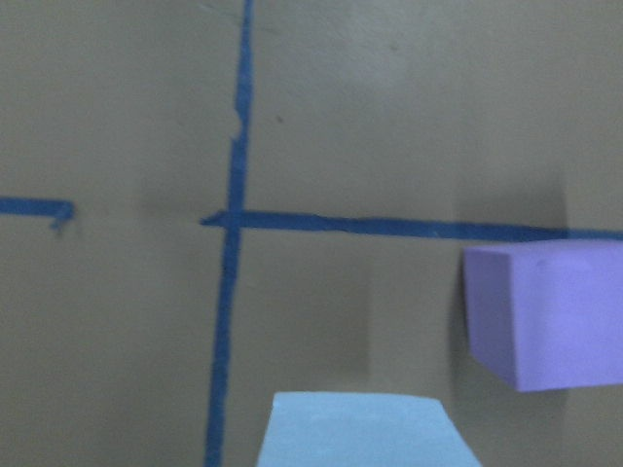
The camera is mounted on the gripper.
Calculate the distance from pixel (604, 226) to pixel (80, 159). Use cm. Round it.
29 cm
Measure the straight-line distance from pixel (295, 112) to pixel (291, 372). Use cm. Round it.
14 cm
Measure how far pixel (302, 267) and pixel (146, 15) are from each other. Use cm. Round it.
16 cm
